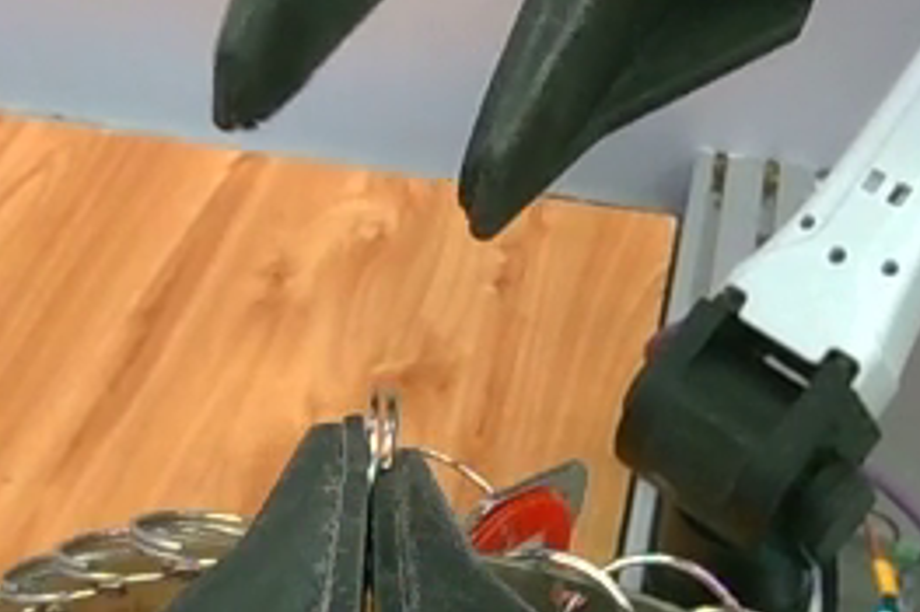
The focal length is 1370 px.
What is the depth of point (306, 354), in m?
0.696
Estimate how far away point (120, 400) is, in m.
0.675
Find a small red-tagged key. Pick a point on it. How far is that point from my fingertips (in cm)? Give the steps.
Where the fingertips would meet: pixel (368, 473), depth ~ 14.9 cm
Small red-tagged key: pixel (536, 515), depth ~ 60.2 cm
Forward = object depth - fingertip depth = 60.2 - 14.9 = 45.3 cm
Right of the fingertips ~ 7.2 cm
Down from the fingertips ~ 7.5 cm
Distance = sqrt(forward**2 + right**2 + down**2) = sqrt(45.3**2 + 7.2**2 + 7.5**2) = 46.5 cm
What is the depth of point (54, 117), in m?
0.925
